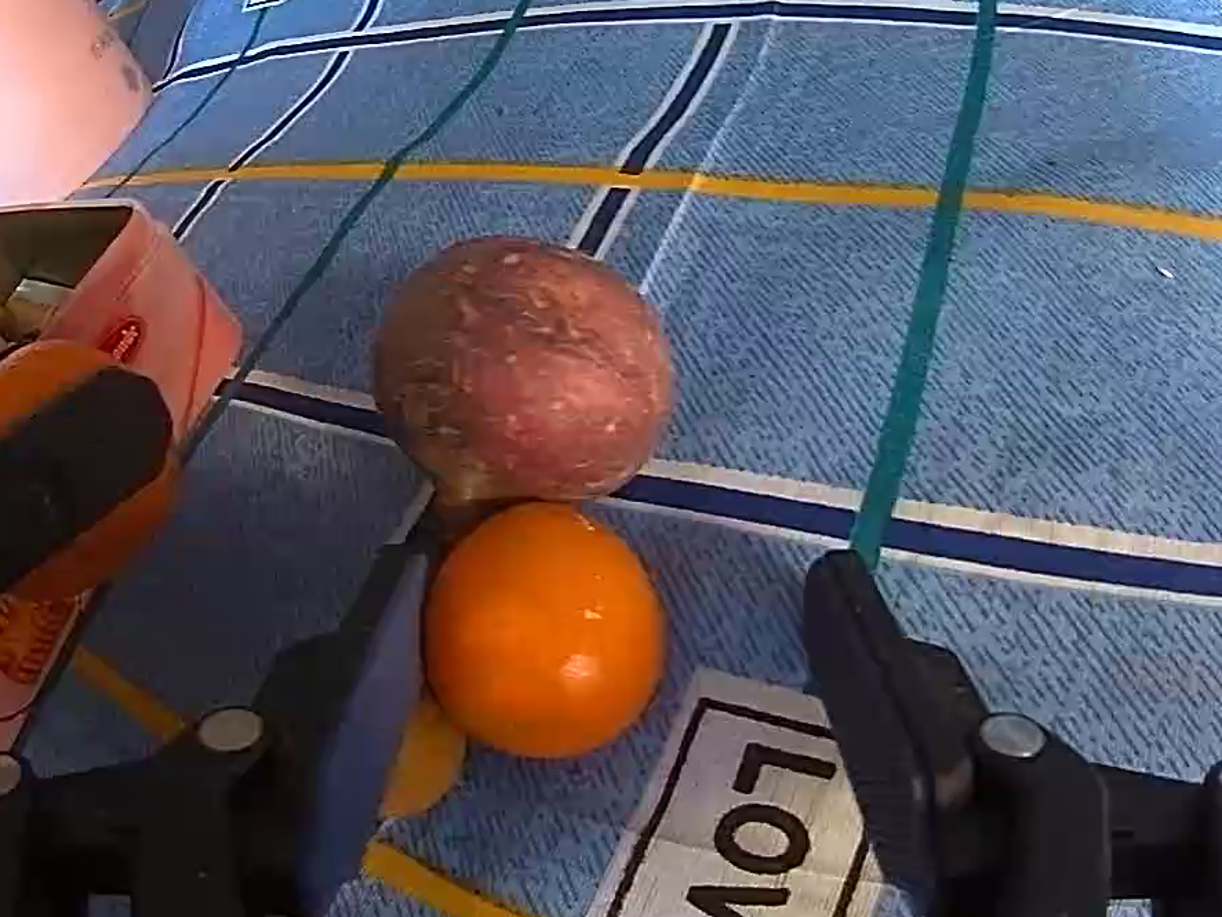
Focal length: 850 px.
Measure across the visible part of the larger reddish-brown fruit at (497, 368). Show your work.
True size ~ 4.8 cm
Edges: (374, 371), (669, 366)
Apparent size = sqrt((669 - 374)**2 + (371 - 366)**2) = 295 px
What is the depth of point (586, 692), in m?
0.105
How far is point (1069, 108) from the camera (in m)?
0.182
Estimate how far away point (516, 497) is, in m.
0.126
